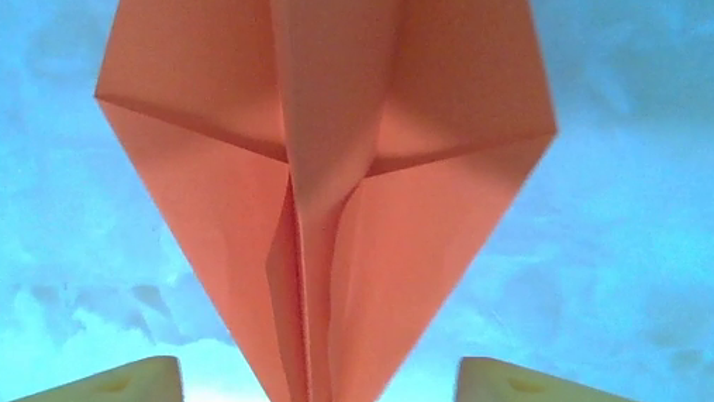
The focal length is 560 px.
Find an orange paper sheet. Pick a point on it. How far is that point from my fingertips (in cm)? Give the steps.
Where the fingertips would meet: pixel (320, 384), depth ~ 9.3 cm
Orange paper sheet: pixel (375, 64), depth ~ 13.4 cm
Ahead = object depth - fingertip depth = 13.4 - 9.3 = 4.1 cm
Right of the fingertips ~ 1.3 cm
Down from the fingertips ~ -6.2 cm
Straight-line distance = sqrt(ahead**2 + right**2 + down**2) = sqrt(4.1**2 + 1.3**2 + (-6.2)**2) = 7.5 cm
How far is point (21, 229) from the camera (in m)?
0.186
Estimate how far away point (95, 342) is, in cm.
18.8
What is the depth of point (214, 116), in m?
0.141
